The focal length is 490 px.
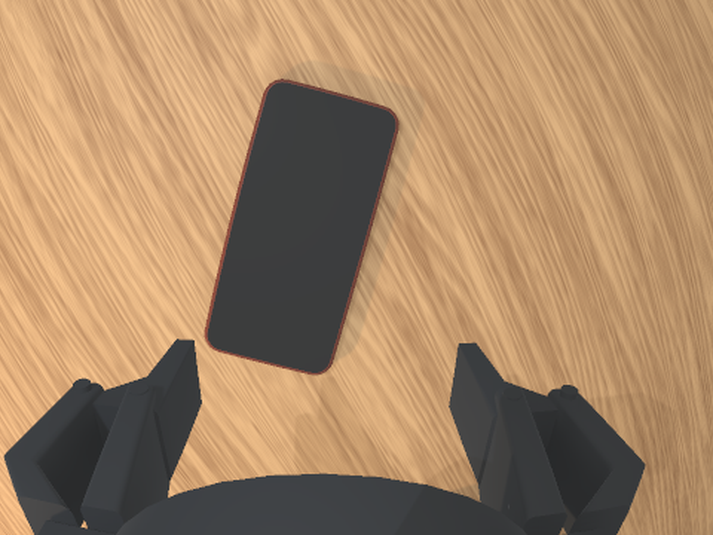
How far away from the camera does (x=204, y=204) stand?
0.249 meters

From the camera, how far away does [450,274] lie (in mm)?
271

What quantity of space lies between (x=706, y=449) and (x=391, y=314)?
316 millimetres

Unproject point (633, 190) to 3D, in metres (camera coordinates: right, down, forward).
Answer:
(0.178, -0.048, 0.276)

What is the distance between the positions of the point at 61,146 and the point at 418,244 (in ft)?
0.682

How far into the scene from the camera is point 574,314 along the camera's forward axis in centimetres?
28.5

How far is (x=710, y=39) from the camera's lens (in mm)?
266

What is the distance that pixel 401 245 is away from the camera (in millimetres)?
265

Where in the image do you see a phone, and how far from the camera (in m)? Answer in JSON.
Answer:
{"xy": [300, 226], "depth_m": 0.249}

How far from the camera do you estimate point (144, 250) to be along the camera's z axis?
0.816ft

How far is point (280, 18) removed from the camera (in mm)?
236

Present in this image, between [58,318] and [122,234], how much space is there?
68 millimetres

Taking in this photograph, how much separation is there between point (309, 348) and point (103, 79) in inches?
7.41

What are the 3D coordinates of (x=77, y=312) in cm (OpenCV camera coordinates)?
(-16.0, 2.6, 25.0)

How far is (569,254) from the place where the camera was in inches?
10.94
